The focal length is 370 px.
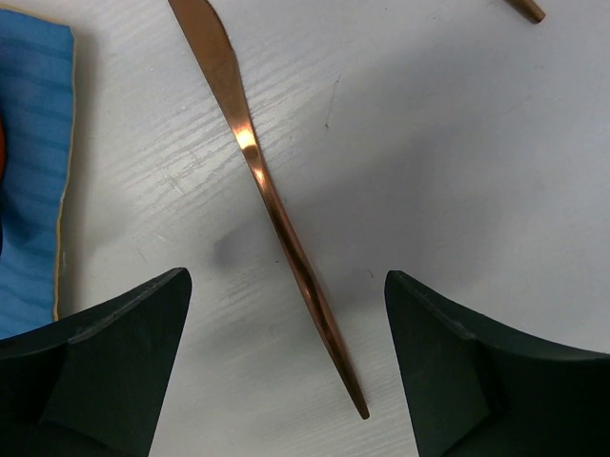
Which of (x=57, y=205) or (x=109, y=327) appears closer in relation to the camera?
(x=109, y=327)

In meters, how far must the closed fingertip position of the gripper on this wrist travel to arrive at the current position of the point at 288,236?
0.02

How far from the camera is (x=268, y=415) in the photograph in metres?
0.19

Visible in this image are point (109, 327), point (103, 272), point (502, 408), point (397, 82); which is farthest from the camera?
point (103, 272)

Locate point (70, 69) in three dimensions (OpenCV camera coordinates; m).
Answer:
(-0.087, -0.063, 0.139)

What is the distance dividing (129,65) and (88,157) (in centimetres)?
4.3

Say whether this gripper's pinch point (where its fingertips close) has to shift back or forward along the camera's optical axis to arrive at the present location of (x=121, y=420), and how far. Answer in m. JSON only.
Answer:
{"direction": "back", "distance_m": 0.054}

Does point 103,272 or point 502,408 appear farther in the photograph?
point 103,272

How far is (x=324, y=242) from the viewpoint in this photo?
0.539ft

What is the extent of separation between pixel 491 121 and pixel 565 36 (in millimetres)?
39

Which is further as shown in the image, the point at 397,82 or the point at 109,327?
the point at 397,82

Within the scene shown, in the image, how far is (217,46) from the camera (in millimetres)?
143

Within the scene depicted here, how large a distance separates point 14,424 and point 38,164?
0.12 meters

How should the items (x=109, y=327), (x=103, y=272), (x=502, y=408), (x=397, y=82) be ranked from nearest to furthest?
(x=502, y=408) → (x=109, y=327) → (x=397, y=82) → (x=103, y=272)

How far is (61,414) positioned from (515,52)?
7.08 inches

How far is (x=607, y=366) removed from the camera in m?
0.04

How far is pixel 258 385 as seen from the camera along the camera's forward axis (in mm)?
186

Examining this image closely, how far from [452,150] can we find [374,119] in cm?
3.5

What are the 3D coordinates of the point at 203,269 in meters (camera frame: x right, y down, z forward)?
(-0.044, 0.016, 0.170)

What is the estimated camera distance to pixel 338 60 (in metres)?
0.14

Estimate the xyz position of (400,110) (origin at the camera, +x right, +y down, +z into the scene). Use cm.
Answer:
(4.0, -5.0, 14.8)

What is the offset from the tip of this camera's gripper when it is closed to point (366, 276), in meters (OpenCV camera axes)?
(0.035, 0.002, 0.019)

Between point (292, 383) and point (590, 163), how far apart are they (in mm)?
164

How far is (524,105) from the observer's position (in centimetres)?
14.6

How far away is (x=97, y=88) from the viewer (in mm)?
150

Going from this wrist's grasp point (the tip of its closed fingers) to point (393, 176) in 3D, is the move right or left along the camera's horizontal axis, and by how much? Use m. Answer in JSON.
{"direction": "right", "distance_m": 0.044}

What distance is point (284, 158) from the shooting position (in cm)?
15.5
